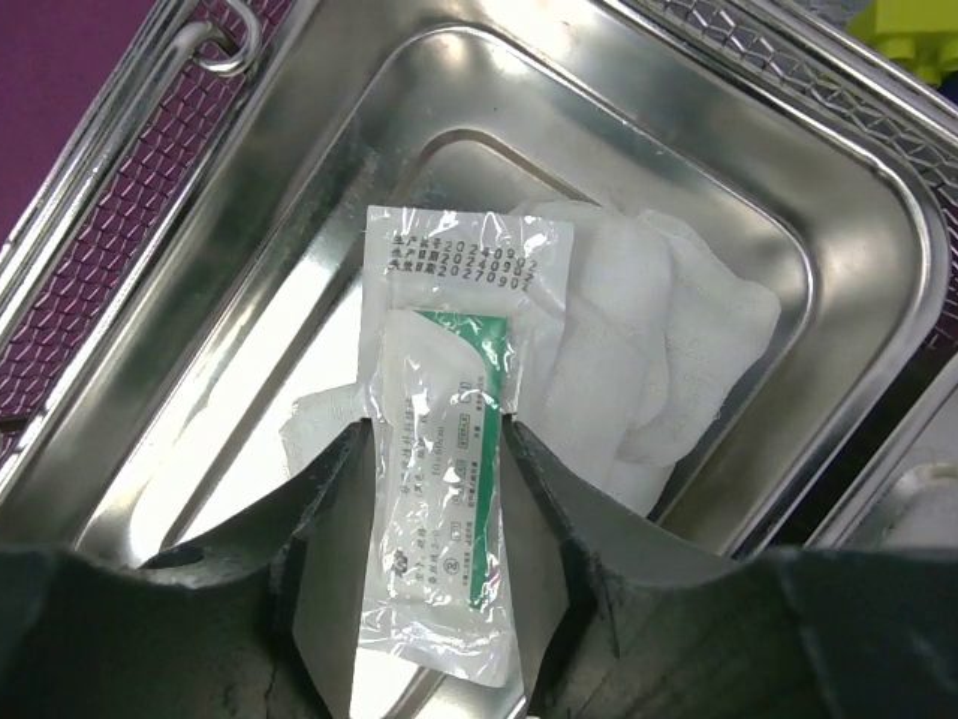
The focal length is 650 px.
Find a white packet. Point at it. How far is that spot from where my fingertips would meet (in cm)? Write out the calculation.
Where the fingertips would meet: pixel (435, 434), depth ≈ 15.0 cm
White packet: pixel (466, 273), depth ≈ 15.4 cm
Forward = object depth - fingertip depth = 15.4 - 15.0 = 0.4 cm
Right of the fingertips ≈ 0.7 cm
Down from the fingertips ≈ -3.8 cm
Total distance = √(forward² + right² + down²) = √(0.4² + 0.7² + (-3.8)²) = 3.9 cm
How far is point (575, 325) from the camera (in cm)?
15.6
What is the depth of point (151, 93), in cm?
13.8
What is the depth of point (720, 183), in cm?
17.7
